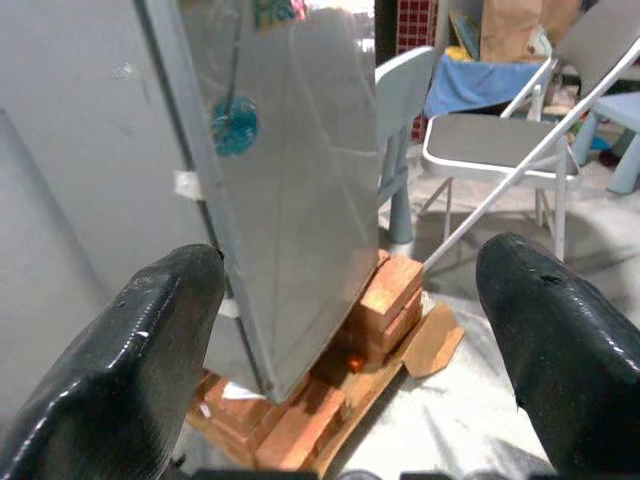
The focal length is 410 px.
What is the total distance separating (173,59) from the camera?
37.1cm

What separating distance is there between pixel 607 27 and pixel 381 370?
0.898m

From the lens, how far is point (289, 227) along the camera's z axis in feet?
1.929

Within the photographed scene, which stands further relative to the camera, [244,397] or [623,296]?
[623,296]

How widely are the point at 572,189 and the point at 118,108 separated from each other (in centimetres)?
92.6

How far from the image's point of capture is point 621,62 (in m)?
0.751

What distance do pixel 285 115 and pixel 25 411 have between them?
1.632 feet

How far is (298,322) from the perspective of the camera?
681 mm

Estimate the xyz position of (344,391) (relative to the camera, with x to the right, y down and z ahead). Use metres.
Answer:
(0.044, 0.344, 0.923)

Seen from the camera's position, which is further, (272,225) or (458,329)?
(458,329)

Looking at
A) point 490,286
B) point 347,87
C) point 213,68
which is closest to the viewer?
point 490,286

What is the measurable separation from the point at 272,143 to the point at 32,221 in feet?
1.707

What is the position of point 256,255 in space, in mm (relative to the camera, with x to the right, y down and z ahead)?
(-90, 21, 537)

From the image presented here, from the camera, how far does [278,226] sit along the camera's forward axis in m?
0.562

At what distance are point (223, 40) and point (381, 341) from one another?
70.2 centimetres

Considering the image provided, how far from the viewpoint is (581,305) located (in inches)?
2.68

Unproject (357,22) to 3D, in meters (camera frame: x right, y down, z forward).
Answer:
(0.051, -0.341, 0.638)

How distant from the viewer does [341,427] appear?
82.6 centimetres

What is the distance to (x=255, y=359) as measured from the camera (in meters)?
0.630

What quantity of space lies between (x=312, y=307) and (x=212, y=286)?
633 mm

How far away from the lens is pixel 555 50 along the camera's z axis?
1076 millimetres

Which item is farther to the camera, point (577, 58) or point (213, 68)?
point (577, 58)

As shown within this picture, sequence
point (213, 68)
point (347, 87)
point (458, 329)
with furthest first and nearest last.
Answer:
point (458, 329)
point (347, 87)
point (213, 68)
